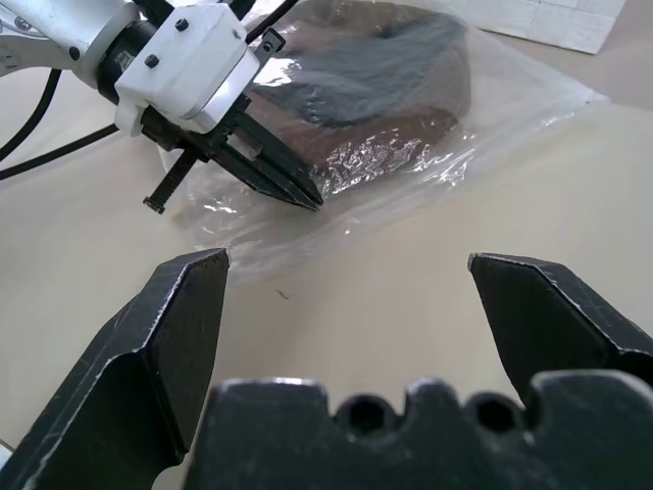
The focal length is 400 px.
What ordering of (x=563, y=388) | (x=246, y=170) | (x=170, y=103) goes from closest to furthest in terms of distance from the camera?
(x=563, y=388)
(x=170, y=103)
(x=246, y=170)

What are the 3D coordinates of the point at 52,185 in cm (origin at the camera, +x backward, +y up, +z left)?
(-25.9, 3.9, 17.4)

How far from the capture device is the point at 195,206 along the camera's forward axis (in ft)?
0.81

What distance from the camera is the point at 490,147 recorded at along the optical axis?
0.849 feet

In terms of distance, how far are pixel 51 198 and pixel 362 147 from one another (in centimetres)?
20.0

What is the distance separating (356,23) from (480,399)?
345mm

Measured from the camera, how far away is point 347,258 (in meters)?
0.22

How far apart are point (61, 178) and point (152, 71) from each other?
144 mm

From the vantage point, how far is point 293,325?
0.20 m

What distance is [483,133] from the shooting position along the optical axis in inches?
10.46

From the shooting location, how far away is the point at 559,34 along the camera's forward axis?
1.117ft

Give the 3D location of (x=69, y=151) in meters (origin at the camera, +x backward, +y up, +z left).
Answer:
(-0.274, 0.064, 0.172)

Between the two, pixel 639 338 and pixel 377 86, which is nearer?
pixel 639 338

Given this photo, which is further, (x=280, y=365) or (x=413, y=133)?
(x=413, y=133)

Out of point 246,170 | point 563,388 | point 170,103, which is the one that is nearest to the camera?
point 563,388

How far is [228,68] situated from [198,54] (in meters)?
0.01

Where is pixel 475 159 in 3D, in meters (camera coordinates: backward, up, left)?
(-0.253, 0.054, -0.098)

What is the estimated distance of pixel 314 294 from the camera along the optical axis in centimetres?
20.9

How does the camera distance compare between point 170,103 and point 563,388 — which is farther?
point 170,103

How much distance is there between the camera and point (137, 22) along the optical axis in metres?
0.19

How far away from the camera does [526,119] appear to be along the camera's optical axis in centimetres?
27.6

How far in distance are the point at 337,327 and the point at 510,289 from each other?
122mm

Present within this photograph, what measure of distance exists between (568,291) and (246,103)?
0.556 ft
